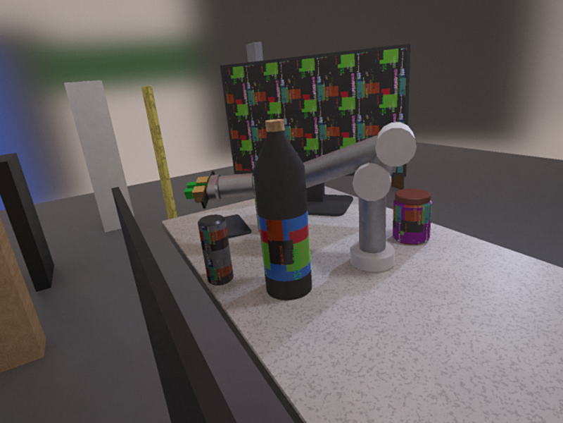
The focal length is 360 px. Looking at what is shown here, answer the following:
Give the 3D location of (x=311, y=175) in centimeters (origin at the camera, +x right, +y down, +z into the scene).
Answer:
(6.0, -7.3, 71.6)

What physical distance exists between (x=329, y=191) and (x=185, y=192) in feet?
1.923

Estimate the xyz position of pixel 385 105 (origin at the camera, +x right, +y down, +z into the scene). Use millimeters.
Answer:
(271, -276, 931)

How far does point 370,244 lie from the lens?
27.68 inches

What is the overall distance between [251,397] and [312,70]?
124.9 cm

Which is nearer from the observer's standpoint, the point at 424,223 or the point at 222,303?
the point at 222,303

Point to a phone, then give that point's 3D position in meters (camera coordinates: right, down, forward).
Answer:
(236, 226), at (-0.122, 0.041, 0.976)

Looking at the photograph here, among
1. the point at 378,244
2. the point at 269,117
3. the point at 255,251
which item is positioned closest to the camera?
the point at 378,244

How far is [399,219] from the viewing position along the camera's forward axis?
79.6 centimetres

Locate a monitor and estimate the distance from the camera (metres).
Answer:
(317,106), 0.998 metres

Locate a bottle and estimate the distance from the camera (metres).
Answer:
(283, 216), 0.586 metres

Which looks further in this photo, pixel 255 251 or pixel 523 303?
pixel 255 251

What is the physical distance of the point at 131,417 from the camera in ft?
4.627

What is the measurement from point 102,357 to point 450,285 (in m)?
1.721

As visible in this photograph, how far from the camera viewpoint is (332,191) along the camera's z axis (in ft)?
4.042

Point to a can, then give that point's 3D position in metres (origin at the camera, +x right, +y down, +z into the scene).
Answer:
[215,249], at (-0.125, 0.072, 0.679)

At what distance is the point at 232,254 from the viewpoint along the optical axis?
0.837 meters

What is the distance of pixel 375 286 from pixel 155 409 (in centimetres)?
121.9

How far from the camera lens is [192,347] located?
14.10 inches

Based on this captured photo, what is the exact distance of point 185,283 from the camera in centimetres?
235.6

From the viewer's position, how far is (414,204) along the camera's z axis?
768mm
